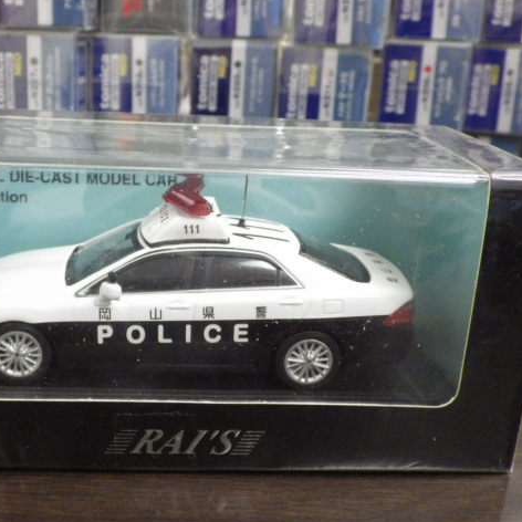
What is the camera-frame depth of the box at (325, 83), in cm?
45.2
